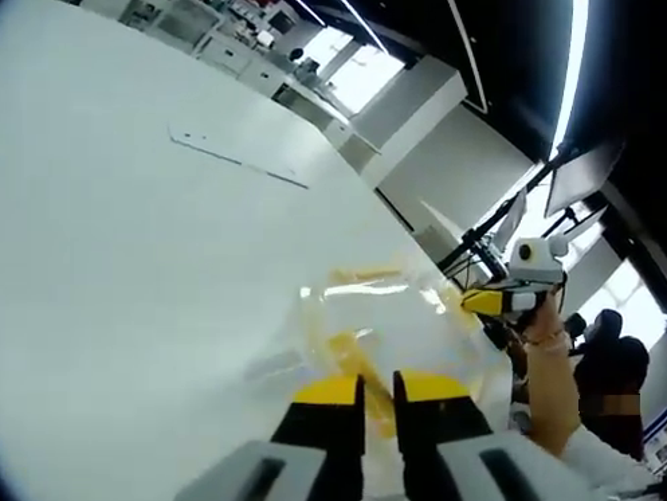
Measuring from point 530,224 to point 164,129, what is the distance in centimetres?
469.9

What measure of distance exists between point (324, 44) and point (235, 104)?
22.702ft

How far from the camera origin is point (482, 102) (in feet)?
12.02

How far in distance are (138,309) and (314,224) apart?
0.530 ft

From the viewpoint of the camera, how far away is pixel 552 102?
7.717 ft

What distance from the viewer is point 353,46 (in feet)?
17.33

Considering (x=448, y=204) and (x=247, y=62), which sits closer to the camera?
(x=247, y=62)

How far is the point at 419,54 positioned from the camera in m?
4.20

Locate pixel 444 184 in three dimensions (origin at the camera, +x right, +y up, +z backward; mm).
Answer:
(1933, 1158, -4598)

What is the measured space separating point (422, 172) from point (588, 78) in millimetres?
3459

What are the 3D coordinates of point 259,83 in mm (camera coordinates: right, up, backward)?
(-695, 1426, -2112)

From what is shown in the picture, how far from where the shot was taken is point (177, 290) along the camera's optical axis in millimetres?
93

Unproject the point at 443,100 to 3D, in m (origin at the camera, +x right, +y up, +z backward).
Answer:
(1.714, 2.449, -3.873)

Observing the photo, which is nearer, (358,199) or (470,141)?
(358,199)

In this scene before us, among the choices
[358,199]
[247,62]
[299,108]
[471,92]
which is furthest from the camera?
[471,92]

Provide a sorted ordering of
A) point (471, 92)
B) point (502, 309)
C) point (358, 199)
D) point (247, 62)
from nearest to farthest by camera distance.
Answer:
point (502, 309) → point (358, 199) → point (247, 62) → point (471, 92)

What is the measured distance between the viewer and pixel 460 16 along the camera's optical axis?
7.016 feet

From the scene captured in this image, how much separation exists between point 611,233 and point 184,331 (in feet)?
17.86

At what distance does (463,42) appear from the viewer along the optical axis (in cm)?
255.7

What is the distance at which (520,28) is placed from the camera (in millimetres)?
1787

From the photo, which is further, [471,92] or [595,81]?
[471,92]

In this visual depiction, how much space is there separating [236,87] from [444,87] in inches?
173.92

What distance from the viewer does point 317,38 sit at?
5.43 meters
